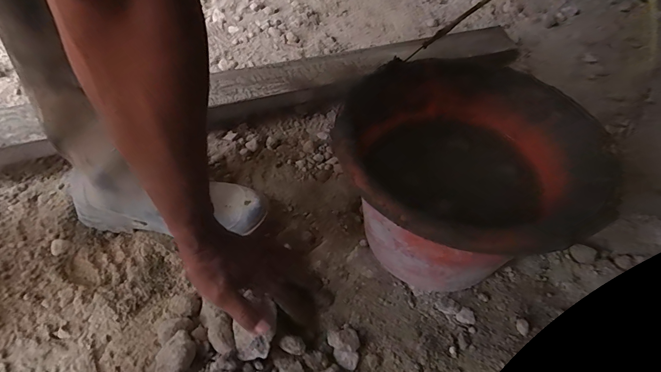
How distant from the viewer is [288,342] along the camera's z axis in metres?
0.40

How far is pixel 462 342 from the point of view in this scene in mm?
444

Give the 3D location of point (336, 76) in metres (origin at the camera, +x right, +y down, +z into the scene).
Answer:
(0.010, -0.190, 0.648)

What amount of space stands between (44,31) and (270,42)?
543 millimetres

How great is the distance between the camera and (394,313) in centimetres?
45.9

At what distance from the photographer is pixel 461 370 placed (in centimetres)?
42.8

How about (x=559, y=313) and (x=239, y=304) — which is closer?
(x=239, y=304)

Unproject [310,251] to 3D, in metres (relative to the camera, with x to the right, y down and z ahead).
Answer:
(-0.027, 0.089, 0.506)

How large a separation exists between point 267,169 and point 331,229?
154mm

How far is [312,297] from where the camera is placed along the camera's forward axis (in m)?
0.45

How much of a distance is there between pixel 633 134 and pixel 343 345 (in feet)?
2.47

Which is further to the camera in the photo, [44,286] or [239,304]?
[44,286]

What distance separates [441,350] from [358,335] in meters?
0.10

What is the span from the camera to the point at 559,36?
0.89 meters

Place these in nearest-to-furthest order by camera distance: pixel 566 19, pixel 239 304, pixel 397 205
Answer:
pixel 397 205 < pixel 239 304 < pixel 566 19

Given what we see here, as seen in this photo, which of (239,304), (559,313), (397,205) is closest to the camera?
(397,205)

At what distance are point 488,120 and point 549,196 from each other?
4.79 inches

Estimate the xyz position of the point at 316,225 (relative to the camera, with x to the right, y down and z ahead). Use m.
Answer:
(-0.020, 0.057, 0.532)

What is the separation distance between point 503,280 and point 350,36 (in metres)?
0.61

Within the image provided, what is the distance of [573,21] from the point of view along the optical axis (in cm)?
91.8

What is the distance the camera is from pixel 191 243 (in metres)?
0.35

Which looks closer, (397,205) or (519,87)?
(397,205)

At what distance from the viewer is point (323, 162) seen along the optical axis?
24.61 inches
